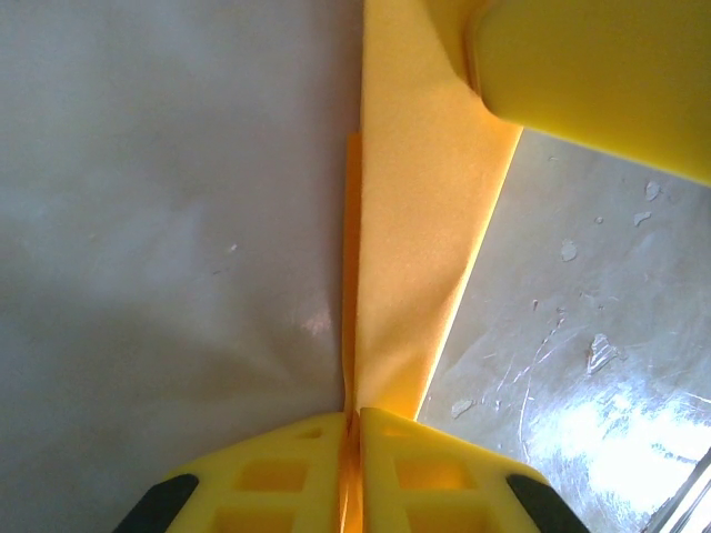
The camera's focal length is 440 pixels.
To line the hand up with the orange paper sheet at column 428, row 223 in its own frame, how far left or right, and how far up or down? 0.6 inches right, 1.6 inches up.
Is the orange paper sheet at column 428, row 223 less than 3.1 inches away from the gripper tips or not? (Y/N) Y.
